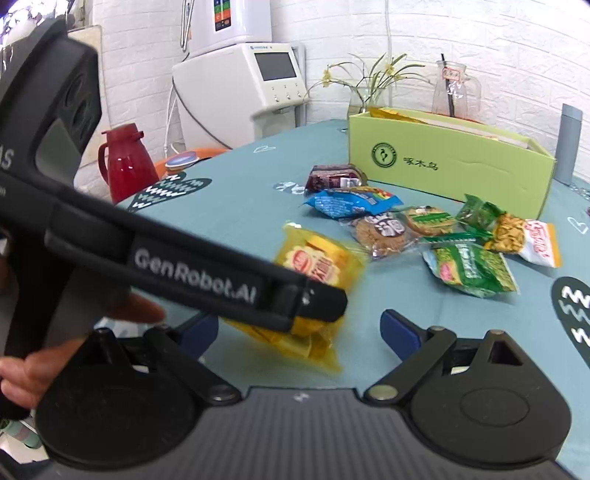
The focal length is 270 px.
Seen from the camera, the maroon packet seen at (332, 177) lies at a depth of 319 mm.
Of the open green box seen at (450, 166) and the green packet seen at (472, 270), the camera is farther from the open green box.
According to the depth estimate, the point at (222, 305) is 74 mm from the camera.
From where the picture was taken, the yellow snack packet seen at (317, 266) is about 165 mm away.
